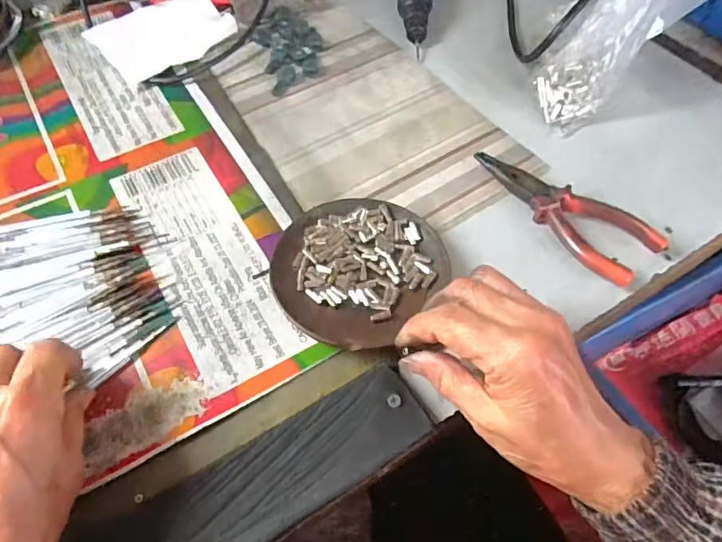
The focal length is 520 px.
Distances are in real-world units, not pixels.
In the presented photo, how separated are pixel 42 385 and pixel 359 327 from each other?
167mm

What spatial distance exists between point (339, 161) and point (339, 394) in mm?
202

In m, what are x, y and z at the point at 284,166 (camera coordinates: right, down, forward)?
(-0.061, -0.083, 0.417)

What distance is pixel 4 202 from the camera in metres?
0.386

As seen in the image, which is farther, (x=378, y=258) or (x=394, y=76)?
(x=394, y=76)

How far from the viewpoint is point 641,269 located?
14.30 inches

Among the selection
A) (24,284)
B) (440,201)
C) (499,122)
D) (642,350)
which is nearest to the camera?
(24,284)

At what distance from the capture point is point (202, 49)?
0.492 m

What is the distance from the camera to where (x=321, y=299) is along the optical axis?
13.05 inches

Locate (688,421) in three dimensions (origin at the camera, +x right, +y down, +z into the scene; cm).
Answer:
(28.9, 13.2, 46.2)

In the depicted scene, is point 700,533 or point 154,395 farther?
point 154,395

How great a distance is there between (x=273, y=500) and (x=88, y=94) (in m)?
0.385

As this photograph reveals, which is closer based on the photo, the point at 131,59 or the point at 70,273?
the point at 70,273

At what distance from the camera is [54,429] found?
0.238 meters

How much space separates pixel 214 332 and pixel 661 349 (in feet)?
1.412

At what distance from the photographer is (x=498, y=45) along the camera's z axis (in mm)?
511

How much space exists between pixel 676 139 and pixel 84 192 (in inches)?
19.00

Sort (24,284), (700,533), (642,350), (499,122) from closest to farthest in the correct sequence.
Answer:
1. (700,533)
2. (24,284)
3. (499,122)
4. (642,350)

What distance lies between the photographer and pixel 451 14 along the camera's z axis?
1.777 ft

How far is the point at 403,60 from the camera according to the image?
0.497 m

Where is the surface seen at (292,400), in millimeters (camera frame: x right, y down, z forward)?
(-40, 76, 308)

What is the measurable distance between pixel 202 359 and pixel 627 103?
41.5cm

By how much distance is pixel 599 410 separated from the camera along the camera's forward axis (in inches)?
9.87
